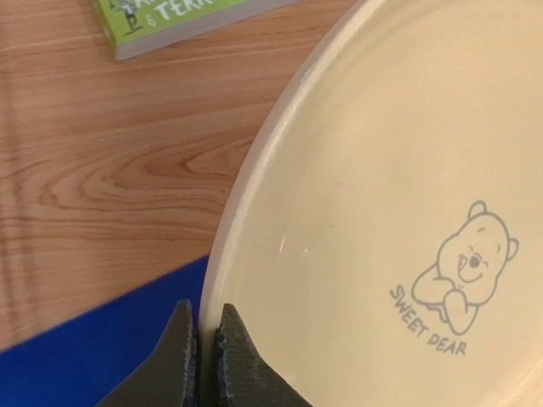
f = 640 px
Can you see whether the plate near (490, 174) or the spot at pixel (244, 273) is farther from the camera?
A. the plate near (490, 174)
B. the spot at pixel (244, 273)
A. the plate near (490, 174)
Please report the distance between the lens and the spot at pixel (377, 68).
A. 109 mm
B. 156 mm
B. 156 mm
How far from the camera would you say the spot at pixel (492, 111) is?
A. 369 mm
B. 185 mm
B. 185 mm
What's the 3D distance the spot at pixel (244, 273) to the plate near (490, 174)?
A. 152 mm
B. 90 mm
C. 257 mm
B. 90 mm
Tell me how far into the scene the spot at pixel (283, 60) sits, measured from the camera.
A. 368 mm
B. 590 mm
A. 368 mm
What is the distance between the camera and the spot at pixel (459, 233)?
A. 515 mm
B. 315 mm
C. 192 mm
C. 192 mm
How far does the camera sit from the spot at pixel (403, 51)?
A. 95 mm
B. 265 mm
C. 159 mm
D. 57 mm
C. 159 mm
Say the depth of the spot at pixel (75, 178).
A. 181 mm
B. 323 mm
B. 323 mm
